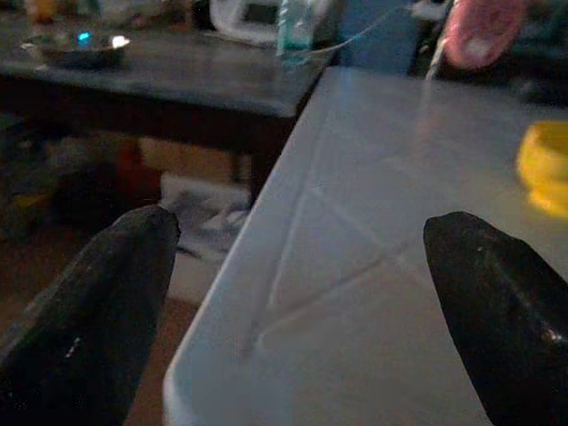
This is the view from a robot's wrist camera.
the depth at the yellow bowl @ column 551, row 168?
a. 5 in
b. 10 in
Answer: b.
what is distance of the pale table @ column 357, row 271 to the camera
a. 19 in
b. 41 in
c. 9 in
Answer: c.
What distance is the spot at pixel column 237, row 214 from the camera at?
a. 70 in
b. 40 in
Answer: b.
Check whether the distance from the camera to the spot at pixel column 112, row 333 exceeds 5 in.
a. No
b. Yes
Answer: a.
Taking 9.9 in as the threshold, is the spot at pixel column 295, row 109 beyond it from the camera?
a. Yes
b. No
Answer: a.
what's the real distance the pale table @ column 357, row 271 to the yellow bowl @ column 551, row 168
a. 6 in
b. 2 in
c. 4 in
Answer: a.
